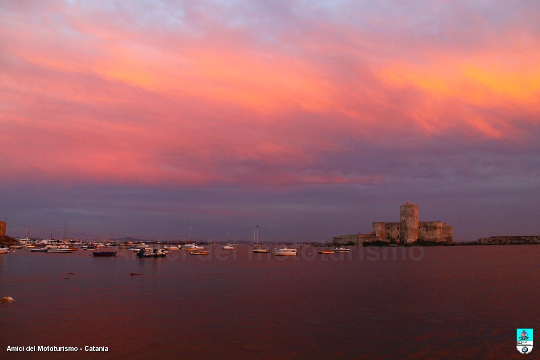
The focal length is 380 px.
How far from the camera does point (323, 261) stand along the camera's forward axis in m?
44.3

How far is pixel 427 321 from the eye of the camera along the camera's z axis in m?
12.8

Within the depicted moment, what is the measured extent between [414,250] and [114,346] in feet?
228

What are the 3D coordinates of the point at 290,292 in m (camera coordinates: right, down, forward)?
(1.02, 5.62, 19.06)

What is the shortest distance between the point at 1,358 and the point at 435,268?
3131 centimetres

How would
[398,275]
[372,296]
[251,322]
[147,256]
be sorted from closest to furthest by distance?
[251,322] < [372,296] < [398,275] < [147,256]

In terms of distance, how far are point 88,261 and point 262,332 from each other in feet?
123

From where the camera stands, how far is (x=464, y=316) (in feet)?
44.4

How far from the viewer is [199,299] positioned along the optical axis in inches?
662

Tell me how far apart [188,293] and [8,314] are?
7.58 metres

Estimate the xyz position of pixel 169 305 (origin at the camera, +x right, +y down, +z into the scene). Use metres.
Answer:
(-4.03, 5.02, 15.20)

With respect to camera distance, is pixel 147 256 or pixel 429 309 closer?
pixel 429 309

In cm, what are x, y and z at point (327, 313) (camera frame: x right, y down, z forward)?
(213, 490, 1395)

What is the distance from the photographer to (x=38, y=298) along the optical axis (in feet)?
53.1

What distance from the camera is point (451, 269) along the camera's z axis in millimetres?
31688

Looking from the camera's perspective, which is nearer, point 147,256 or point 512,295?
point 512,295

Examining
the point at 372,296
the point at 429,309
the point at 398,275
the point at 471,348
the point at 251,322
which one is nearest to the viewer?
the point at 471,348

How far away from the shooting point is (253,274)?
93.5 ft

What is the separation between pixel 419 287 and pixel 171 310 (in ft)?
43.3

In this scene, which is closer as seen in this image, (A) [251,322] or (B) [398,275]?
(A) [251,322]

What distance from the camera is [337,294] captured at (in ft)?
59.7

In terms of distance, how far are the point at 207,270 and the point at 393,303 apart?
1890cm

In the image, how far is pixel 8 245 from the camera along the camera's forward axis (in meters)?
76.3
